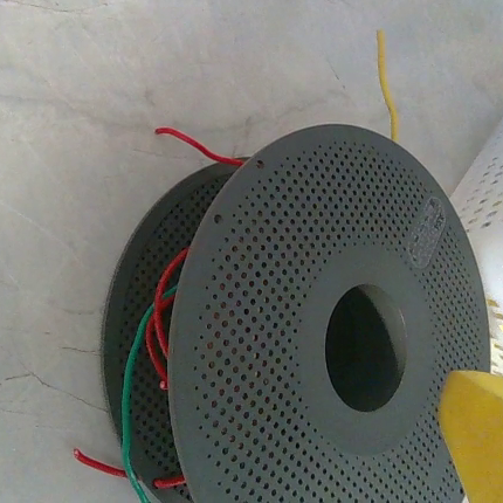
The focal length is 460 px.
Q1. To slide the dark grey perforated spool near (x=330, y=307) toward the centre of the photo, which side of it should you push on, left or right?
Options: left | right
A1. right

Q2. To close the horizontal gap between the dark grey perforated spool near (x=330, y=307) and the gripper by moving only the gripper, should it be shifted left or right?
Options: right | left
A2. right

